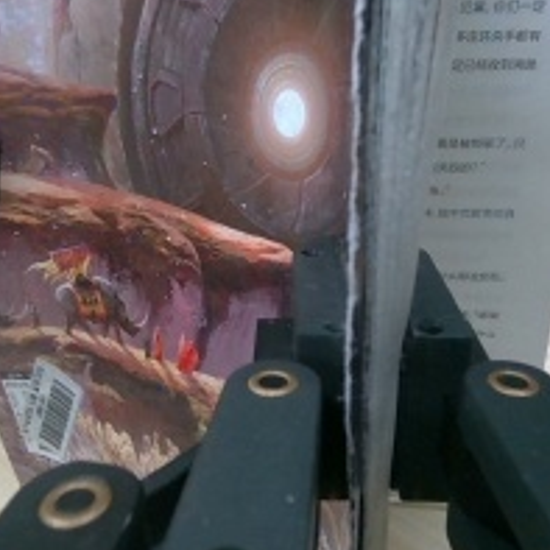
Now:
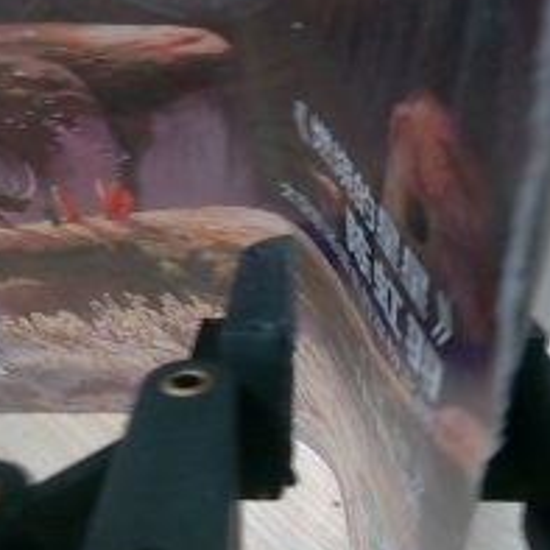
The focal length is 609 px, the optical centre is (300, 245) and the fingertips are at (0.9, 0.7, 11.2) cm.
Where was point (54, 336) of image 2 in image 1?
[112, 451]
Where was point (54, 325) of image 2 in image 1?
[115, 441]
